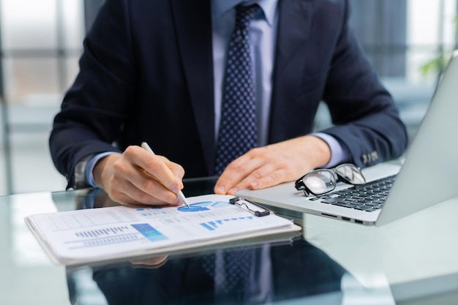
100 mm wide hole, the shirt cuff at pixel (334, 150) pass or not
yes
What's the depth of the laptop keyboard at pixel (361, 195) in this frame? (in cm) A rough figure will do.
105
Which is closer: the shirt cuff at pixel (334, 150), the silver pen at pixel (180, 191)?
silver pen
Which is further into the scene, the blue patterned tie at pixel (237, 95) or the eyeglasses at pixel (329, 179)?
blue patterned tie
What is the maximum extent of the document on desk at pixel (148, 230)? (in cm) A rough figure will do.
29
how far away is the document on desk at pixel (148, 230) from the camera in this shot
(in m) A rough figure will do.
0.90
